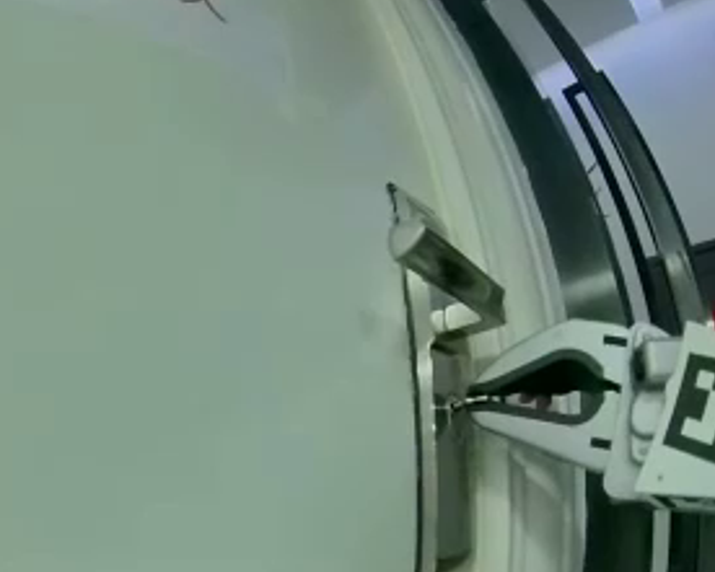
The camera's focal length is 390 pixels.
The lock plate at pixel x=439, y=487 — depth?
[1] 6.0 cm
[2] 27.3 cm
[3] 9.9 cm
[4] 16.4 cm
2
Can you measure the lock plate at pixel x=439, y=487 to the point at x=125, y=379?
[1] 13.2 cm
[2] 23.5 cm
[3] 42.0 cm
2
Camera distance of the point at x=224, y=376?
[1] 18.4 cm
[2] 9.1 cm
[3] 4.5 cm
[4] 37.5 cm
1
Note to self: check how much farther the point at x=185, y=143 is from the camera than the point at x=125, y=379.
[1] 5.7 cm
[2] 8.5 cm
2
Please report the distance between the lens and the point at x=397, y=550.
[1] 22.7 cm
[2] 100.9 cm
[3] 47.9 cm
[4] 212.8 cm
1
